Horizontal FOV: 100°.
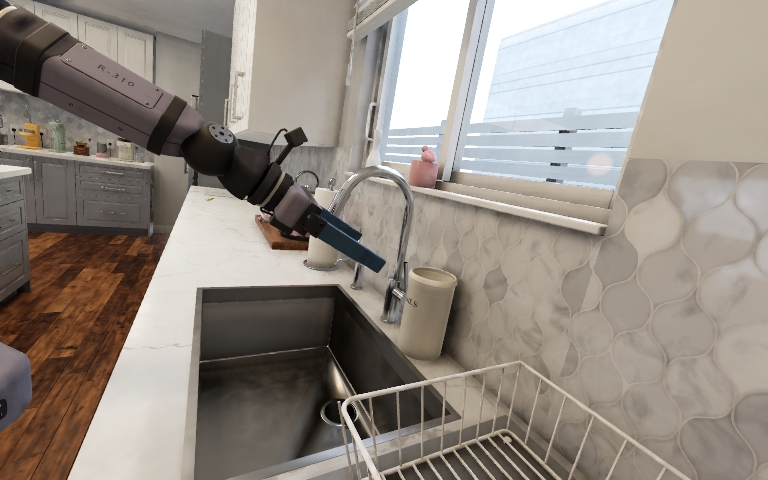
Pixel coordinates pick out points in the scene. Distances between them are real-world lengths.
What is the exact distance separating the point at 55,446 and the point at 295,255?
1254 millimetres

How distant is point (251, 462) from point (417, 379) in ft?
1.266

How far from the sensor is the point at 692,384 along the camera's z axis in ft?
1.273

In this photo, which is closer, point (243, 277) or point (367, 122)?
point (243, 277)

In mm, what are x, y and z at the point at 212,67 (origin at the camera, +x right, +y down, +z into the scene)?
(-1461, -1469, 2728)

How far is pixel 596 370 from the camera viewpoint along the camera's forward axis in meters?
0.482

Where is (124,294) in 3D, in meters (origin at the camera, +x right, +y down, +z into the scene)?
(-2.115, 0.444, 2.611)

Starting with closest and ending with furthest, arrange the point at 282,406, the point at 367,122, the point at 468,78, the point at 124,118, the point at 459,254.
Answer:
the point at 124,118 → the point at 459,254 → the point at 282,406 → the point at 468,78 → the point at 367,122

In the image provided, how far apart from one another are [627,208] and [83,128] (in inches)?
221.13

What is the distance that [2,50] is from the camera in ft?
0.981

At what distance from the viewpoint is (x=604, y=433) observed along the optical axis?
469 millimetres

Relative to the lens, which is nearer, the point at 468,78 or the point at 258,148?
the point at 468,78

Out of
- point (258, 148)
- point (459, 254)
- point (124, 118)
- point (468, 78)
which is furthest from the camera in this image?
point (258, 148)

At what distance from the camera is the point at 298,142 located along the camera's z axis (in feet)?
1.533

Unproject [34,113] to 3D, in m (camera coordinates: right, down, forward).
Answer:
(-4.139, -1.498, 3.793)

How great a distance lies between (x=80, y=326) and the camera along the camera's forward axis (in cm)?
211.1

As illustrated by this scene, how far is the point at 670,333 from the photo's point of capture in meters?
0.408

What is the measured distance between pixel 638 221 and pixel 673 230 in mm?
41

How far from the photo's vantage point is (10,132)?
3.743 metres

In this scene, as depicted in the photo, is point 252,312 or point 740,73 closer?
point 740,73

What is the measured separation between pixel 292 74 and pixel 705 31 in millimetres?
1297

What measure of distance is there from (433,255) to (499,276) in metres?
0.218

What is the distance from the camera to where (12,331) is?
1.954 metres
